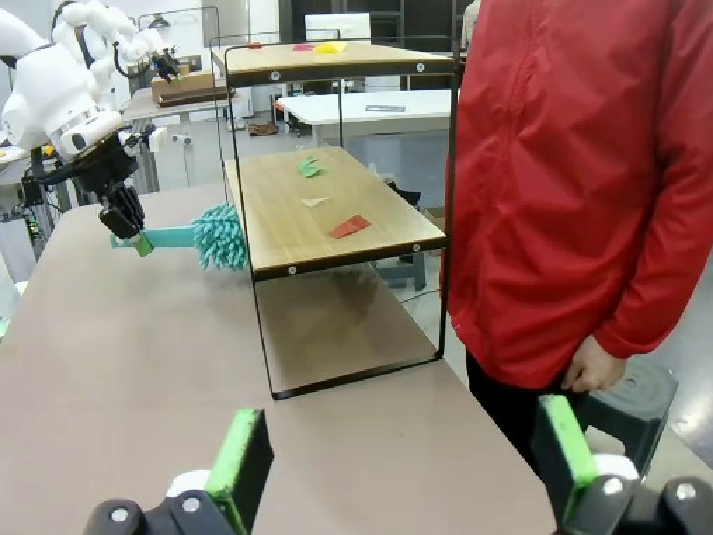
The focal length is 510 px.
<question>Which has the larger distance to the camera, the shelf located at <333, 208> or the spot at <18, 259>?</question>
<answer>The spot at <18, 259></answer>
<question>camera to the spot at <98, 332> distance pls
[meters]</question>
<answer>Approximately 0.657 m</answer>
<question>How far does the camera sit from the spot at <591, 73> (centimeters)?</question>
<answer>Approximately 44.6 cm</answer>
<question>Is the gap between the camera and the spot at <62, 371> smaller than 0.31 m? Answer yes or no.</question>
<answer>No</answer>
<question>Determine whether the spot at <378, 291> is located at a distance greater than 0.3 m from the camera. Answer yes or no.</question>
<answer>Yes</answer>
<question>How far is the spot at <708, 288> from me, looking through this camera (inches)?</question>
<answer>Approximately 80.4 in</answer>
